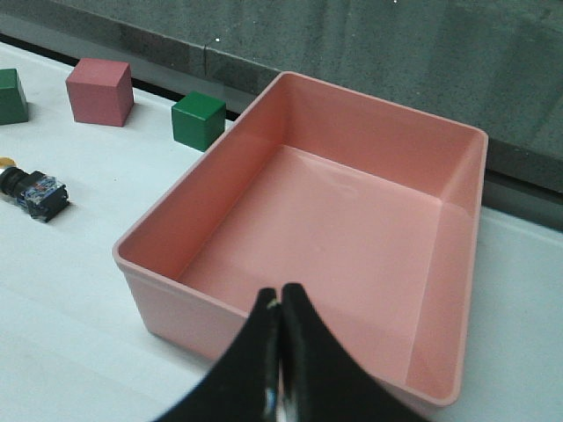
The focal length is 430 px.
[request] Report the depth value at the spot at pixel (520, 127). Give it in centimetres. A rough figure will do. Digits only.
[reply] 50
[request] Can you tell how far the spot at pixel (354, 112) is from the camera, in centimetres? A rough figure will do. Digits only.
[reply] 50
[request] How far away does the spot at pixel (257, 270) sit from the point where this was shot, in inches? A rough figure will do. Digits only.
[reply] 16
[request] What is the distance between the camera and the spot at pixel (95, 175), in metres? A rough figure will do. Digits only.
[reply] 0.49
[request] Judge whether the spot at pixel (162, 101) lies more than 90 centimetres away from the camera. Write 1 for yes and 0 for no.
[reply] 0
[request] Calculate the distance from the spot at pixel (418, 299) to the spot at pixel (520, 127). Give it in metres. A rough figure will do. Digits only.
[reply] 0.24
